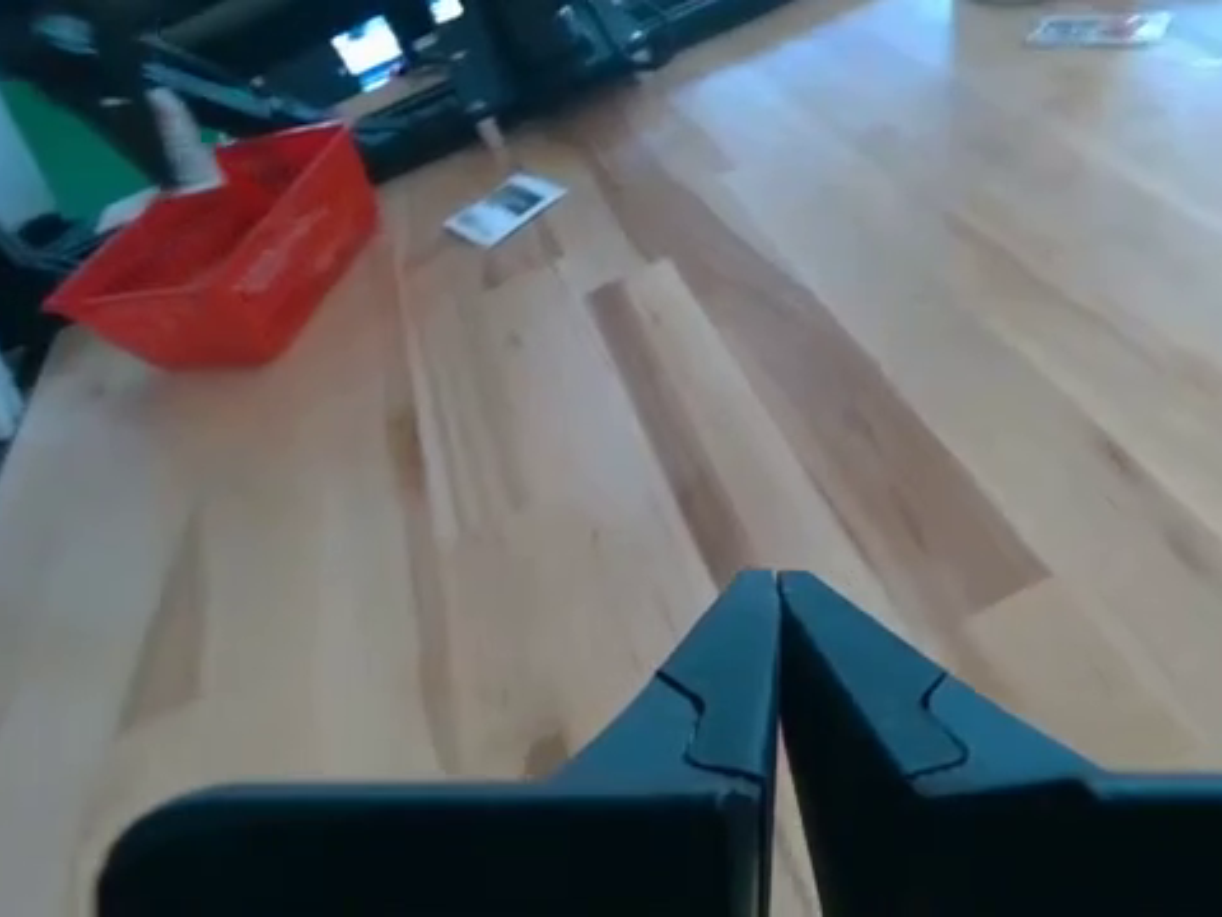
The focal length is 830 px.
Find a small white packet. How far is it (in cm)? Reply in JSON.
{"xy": [528, 192], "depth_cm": 47.2}
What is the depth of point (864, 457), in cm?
27.9
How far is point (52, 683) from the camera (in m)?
0.314
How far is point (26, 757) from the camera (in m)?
0.293
